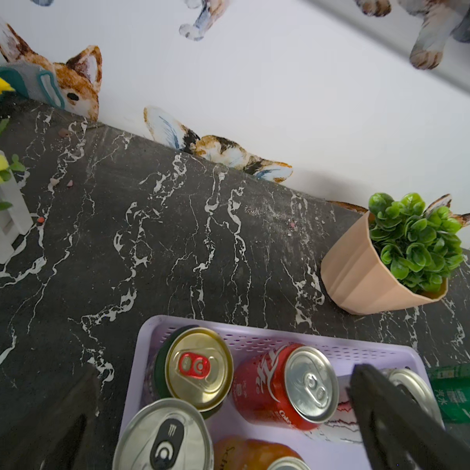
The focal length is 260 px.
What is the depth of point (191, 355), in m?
0.20
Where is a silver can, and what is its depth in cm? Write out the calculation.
Location: (164, 439)
Opposite edges: (122, 434), (209, 434)
Span in pixels = 209 - 122 = 87 px
Actual span ≈ 5.2 cm
Distance = focal length × actual span / span in pixels = 260 × 5.2 / 87 = 15.5 cm
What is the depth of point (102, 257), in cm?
33.2
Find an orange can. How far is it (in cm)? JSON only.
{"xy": [237, 452], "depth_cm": 22.1}
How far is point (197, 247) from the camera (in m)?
0.39
